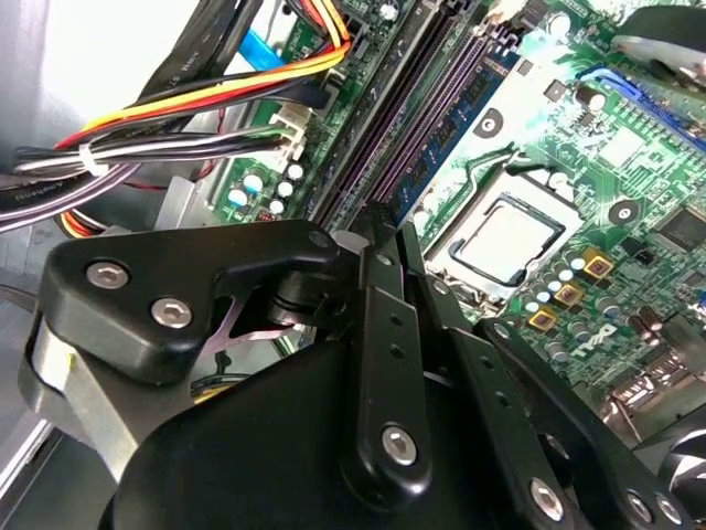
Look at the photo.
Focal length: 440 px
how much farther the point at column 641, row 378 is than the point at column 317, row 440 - 0.170 metres.
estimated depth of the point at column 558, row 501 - 0.067 metres.
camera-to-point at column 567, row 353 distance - 0.234 metres.
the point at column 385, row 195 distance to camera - 0.182 metres.
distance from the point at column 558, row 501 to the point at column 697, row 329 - 0.200 metres.
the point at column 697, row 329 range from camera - 0.212 metres.
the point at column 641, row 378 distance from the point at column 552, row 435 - 0.180 metres.
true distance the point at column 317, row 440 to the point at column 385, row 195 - 0.127 metres.
